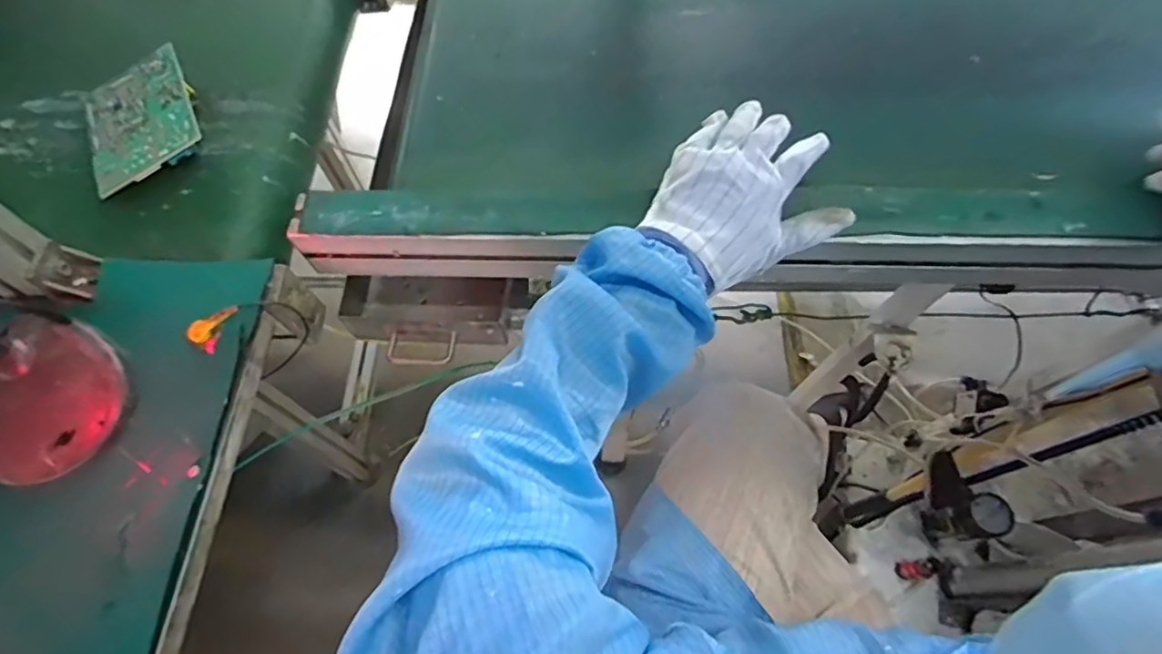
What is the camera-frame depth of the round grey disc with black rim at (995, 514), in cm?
57.4
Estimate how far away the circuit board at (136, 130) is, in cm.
54.3
